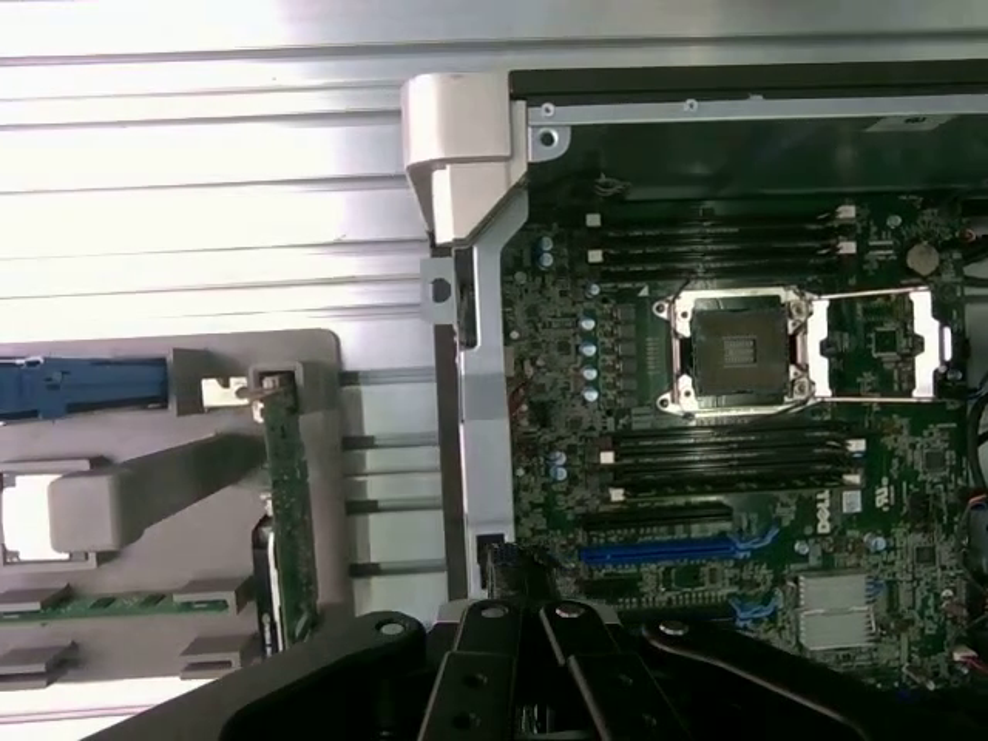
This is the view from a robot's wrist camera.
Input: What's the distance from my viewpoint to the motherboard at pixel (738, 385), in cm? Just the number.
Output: 36.1
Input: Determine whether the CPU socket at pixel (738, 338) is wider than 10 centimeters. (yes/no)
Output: No.
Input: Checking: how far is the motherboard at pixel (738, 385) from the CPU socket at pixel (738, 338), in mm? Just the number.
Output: 28
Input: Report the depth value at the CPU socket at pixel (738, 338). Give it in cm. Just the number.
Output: 36.0
